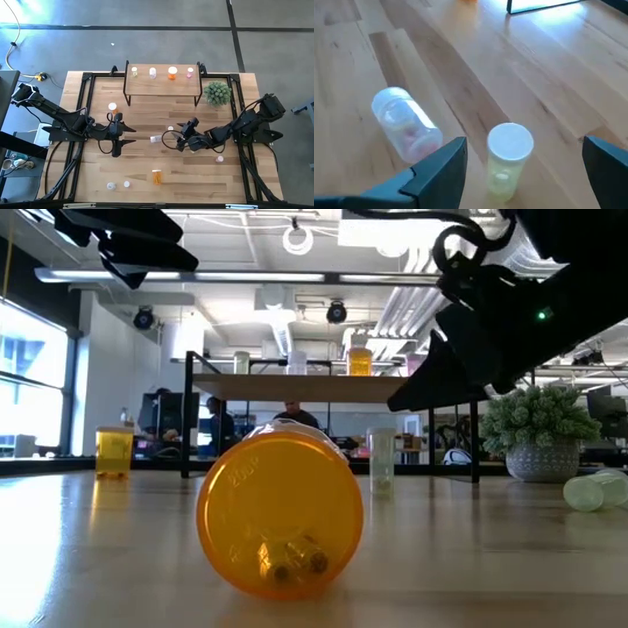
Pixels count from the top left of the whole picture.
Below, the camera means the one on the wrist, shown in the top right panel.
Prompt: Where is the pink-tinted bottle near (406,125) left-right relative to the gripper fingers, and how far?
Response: left 8.5 cm

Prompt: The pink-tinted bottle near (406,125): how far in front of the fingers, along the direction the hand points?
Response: 6.5 cm

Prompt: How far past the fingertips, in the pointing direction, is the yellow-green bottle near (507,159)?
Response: 1.4 cm

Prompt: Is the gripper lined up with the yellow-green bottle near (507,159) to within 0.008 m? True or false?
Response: false

